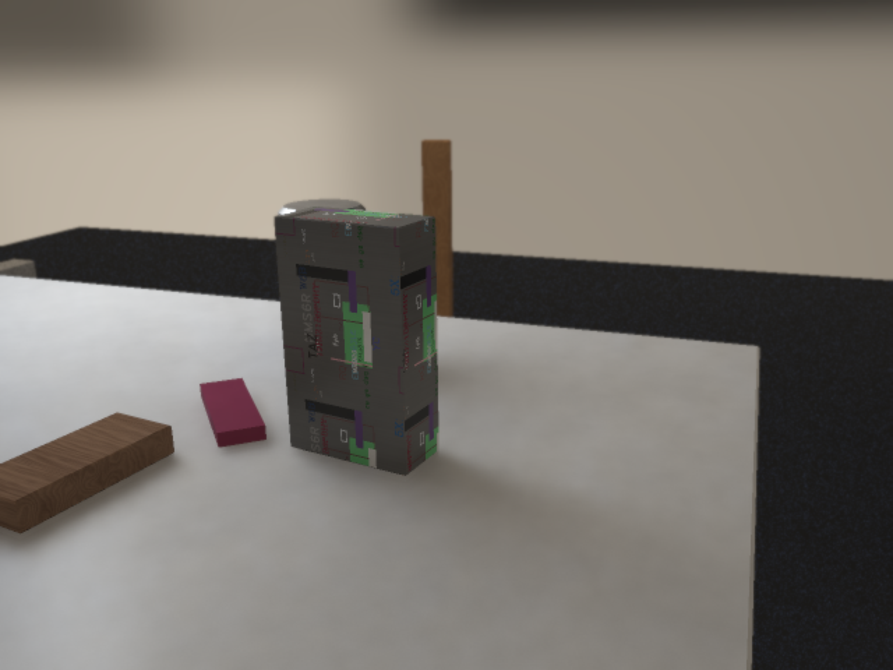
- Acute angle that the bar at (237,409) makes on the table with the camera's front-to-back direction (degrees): 22 degrees
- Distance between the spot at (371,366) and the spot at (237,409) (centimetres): 12.8 cm
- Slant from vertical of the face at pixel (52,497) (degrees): 0 degrees
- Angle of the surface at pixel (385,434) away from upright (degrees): 0 degrees
